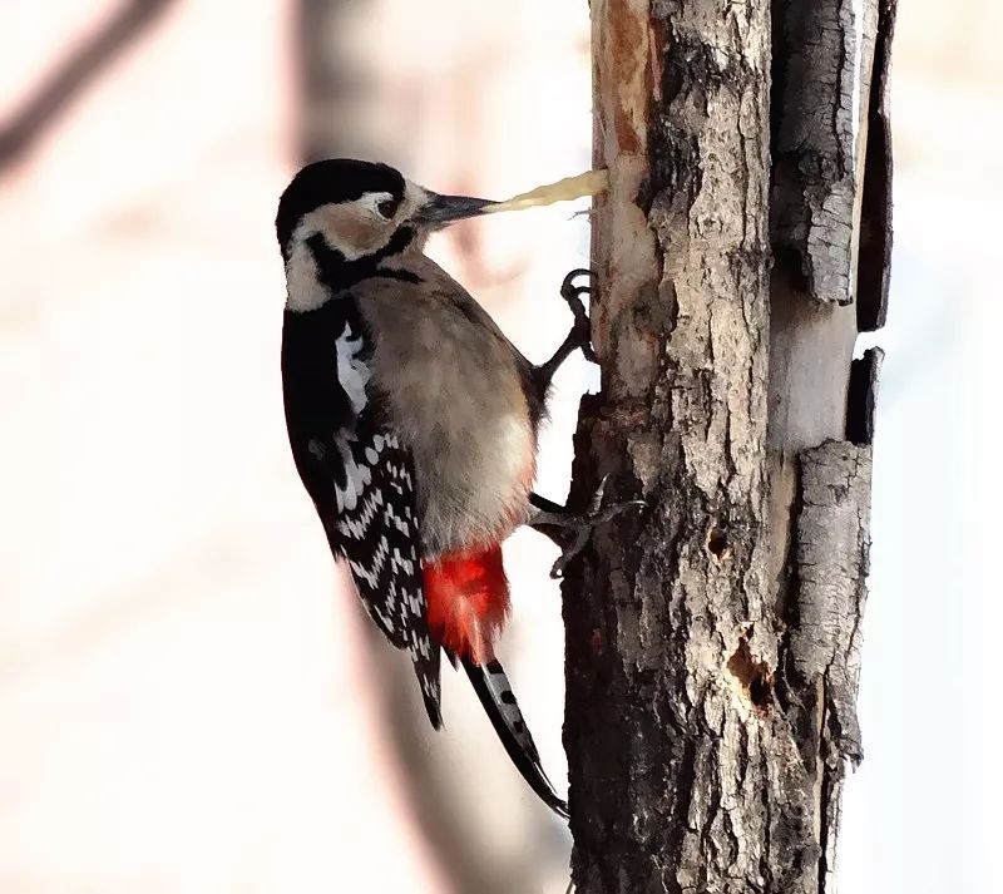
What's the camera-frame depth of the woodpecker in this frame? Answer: It's 48.2 cm away.
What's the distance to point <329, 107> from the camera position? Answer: Close to 60.7 cm.
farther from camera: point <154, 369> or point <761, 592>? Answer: Farther: point <154, 369>
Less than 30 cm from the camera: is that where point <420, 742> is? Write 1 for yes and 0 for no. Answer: 0
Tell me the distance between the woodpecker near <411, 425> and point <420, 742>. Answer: approx 19.7 cm
